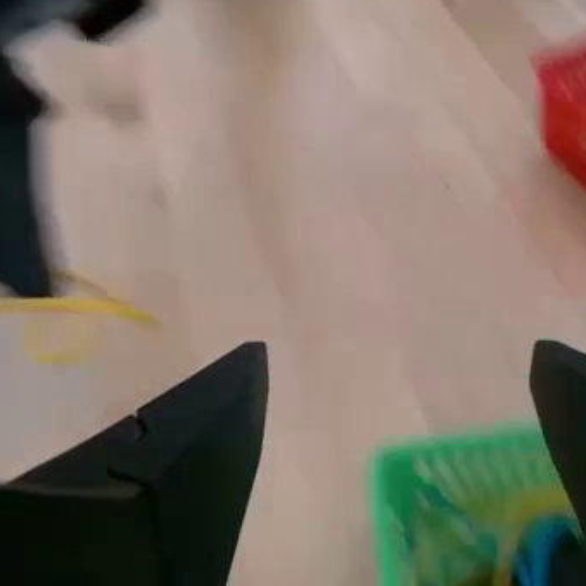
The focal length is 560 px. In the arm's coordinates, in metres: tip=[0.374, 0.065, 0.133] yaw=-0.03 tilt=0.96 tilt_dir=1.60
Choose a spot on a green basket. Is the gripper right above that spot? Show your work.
Green basket: at (465, 484)
Spot straight below the gripper: (409, 507)
Error right in the image ≈ 0.023 m
Error up in the image ≈ 0.010 m
Image right, in the arm's axes = (cos(yaw), sin(yaw)) = (cos(-0.03), sin(-0.03)) = (1.000, -0.030)
Image up, in the arm's axes = (-sin(yaw), cos(yaw)) = (0.030, 1.000)
Move = error right × image right + error up × image up = 0.023 × (1.000, -0.030) + 0.010 × (0.030, 1.000) = (0.023, 0.009) m
Goal = tip + move = (0.374, 0.065) + (0.023, 0.009) = (0.397, 0.074) m
Distance to move = √(0.023² + 0.009²) = 0.025 m
Lined up (within 0.02 m)? 0.025 ≥ 0.02, so no
